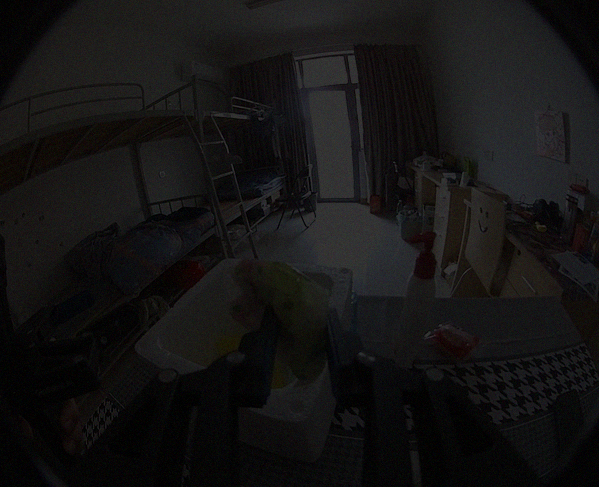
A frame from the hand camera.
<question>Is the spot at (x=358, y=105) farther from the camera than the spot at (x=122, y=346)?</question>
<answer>yes</answer>
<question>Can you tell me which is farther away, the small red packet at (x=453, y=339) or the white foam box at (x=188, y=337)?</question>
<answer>the small red packet</answer>
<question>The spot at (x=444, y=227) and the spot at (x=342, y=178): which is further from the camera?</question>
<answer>the spot at (x=342, y=178)</answer>
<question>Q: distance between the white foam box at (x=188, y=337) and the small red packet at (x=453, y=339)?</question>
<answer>~0.37 metres</answer>
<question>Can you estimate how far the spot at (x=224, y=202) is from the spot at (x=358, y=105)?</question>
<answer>~2.55 metres</answer>
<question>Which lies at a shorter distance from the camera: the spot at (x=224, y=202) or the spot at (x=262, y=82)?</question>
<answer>the spot at (x=224, y=202)</answer>
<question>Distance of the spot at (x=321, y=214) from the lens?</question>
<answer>~3.33 metres</answer>
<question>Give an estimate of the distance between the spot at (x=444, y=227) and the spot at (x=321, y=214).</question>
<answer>~2.00 metres</answer>
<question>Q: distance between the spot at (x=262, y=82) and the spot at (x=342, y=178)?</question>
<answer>~2.15 metres</answer>
